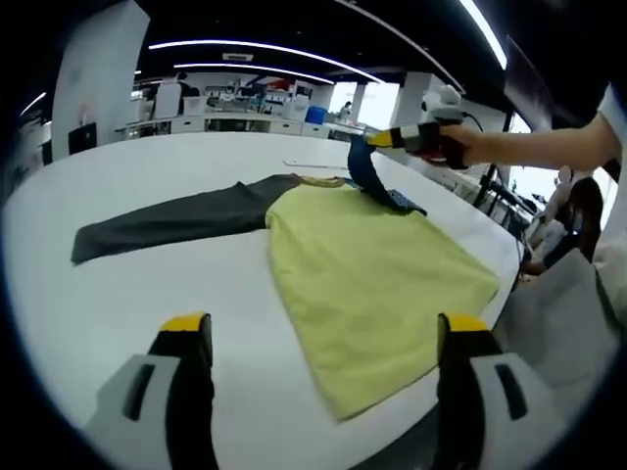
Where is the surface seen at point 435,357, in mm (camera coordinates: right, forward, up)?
(109, 149, -124)

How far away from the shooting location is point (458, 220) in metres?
0.501

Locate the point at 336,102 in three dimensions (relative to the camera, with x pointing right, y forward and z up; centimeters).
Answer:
(48.6, 623.0, 443.8)

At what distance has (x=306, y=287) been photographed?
201mm

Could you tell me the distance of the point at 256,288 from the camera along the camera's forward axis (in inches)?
7.41

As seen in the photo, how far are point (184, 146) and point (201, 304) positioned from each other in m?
0.691

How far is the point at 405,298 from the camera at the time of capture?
21.3cm

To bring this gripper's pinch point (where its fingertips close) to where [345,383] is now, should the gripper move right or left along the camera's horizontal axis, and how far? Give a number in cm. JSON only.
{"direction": "right", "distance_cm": 2.0}

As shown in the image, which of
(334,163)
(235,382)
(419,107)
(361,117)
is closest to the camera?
(235,382)

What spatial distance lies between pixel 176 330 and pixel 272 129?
8.360ft

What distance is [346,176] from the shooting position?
57.3cm

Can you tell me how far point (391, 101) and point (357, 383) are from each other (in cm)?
650.8

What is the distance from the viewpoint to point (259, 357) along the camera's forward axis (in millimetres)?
130

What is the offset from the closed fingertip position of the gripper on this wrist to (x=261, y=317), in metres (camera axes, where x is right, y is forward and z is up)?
(-0.051, 0.038, -0.026)

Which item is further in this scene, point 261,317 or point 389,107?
point 389,107

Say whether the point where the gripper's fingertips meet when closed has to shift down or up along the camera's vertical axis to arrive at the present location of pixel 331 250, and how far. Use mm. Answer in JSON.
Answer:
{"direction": "up", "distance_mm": 25}

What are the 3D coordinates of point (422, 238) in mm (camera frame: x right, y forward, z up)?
(182, 345, -16)

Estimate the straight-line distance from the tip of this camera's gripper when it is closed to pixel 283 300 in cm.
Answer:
7.1

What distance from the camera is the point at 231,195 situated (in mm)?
332

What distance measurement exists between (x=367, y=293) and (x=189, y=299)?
18.0cm

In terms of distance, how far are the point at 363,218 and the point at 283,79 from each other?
7404 millimetres

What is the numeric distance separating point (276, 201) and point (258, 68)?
701.6 centimetres

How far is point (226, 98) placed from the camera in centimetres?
433.2

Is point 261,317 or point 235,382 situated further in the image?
point 261,317

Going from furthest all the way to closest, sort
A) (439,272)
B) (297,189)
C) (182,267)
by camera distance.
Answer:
(297,189)
(439,272)
(182,267)

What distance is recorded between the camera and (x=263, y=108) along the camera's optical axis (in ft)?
17.132

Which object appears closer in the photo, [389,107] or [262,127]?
[262,127]
